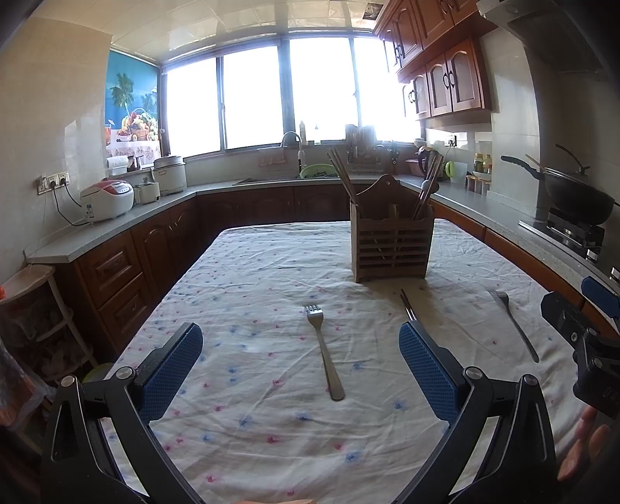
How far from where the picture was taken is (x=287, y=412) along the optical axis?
200mm

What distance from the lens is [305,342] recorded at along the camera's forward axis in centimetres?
29.5

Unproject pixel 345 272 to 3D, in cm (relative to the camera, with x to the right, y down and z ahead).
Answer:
(9.1, 3.5, 45.9)

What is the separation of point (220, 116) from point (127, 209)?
145.8 centimetres

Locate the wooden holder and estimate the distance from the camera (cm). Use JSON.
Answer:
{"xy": [391, 246], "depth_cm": 39.6}

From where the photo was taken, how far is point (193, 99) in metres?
1.95

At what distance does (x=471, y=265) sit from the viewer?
43.4cm

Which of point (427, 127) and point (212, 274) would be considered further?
point (427, 127)

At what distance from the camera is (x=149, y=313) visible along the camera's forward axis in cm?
106.1

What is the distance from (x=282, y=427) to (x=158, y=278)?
1.25 meters

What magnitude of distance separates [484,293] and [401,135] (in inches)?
83.93

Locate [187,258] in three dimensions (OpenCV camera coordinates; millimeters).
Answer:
(-748, 26, 1493)

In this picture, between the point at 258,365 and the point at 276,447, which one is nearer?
the point at 276,447

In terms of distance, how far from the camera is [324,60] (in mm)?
1755

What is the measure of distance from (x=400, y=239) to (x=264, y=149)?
1871 mm

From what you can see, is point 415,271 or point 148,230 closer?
point 415,271

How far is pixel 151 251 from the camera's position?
3.651 ft

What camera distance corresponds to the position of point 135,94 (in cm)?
146.6
